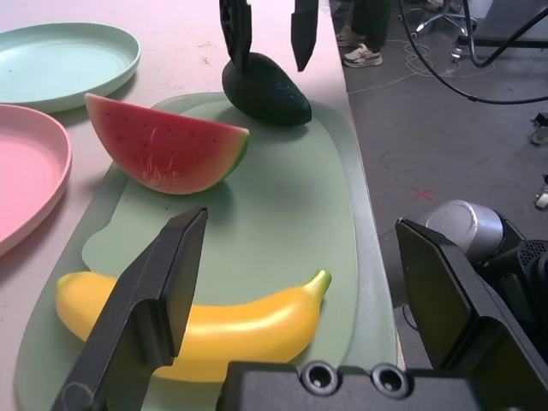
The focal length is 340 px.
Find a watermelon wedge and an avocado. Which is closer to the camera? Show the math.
Watermelon wedge: at (177, 154), depth ≈ 23.6 cm
Avocado: at (261, 92), depth ≈ 31.6 cm
Comparison: 23.6 < 31.6
Closer to the camera: watermelon wedge
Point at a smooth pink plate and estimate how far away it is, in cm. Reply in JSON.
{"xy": [35, 143], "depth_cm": 29.4}
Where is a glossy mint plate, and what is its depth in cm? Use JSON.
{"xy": [56, 62], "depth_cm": 39.0}
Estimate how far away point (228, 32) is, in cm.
28.9
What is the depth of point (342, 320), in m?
0.206
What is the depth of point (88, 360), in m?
0.065
